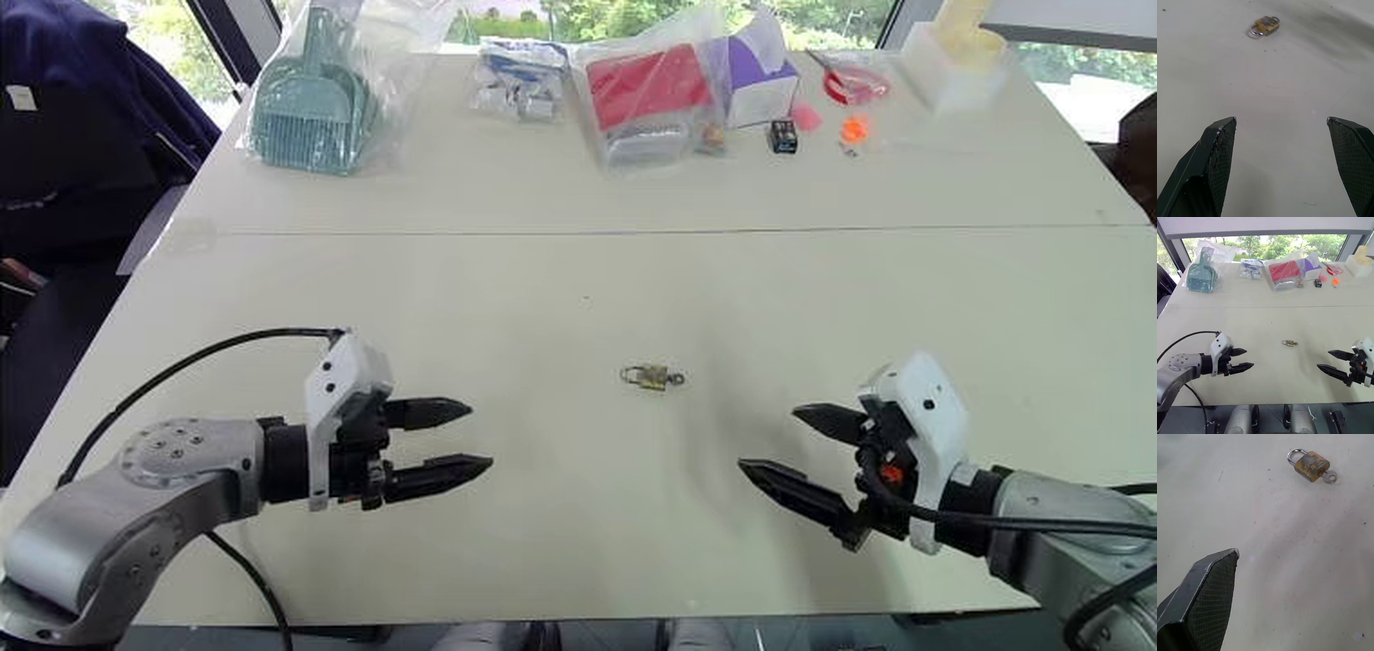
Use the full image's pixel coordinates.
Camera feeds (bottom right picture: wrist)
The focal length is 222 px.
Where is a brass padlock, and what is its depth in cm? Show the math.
Position in the image: (1312, 465)
Opposite edges: (1304, 478), (1320, 455)
Size in pixels = sqrt((1320 - 1304)^2 + (478 - 455)^2) = 28 px
Physical size: about 2.3 cm
Distance = focal length * physical size / size in pixels = 222 * 2.3 / 28 = 18.2 cm
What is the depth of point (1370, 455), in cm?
17.5
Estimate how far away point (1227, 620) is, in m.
0.083
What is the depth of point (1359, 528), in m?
0.151
